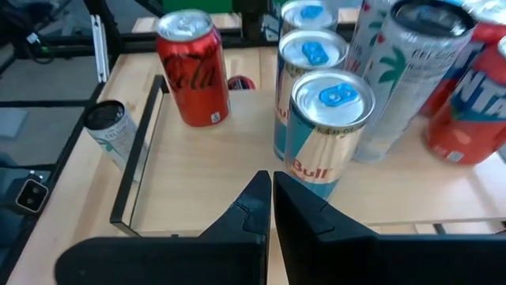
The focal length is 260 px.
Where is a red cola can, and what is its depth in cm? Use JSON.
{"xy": [193, 67], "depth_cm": 24.9}
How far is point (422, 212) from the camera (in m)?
0.252
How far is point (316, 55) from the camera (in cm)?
19.2
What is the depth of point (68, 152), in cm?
49.6
